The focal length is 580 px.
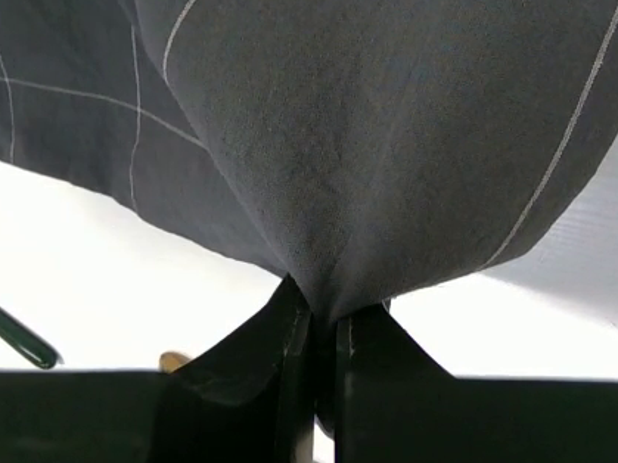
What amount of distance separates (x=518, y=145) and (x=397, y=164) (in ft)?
0.091

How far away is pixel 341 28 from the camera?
149 mm

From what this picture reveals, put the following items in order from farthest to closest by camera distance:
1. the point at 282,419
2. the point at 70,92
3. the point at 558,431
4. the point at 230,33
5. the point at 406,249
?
the point at 70,92 → the point at 230,33 → the point at 406,249 → the point at 282,419 → the point at 558,431

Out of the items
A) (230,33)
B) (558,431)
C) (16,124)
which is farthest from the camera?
(16,124)

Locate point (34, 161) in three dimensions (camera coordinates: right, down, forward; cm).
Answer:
(-13.4, -3.5, 29.3)

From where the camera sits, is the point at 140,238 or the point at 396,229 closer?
the point at 396,229

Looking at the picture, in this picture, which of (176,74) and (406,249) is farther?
(176,74)

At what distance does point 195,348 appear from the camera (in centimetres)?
32.0

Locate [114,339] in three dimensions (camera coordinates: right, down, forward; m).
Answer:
(-0.116, 0.064, 0.361)

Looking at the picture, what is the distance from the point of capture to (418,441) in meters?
0.032

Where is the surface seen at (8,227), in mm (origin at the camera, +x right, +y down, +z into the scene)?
(-179, -3, 360)

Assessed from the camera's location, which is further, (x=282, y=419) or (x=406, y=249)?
(x=406, y=249)

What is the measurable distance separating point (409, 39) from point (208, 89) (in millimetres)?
57

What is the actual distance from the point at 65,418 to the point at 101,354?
37.0cm

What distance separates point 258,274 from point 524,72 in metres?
0.163

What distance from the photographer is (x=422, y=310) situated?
0.729 feet

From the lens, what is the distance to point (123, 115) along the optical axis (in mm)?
246

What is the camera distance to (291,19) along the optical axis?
0.504ft

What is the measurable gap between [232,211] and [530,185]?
12.1cm

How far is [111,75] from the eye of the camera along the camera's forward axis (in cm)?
24.0

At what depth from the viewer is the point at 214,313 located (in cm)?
29.5

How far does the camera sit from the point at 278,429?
0.063 m

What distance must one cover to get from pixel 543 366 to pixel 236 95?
145mm
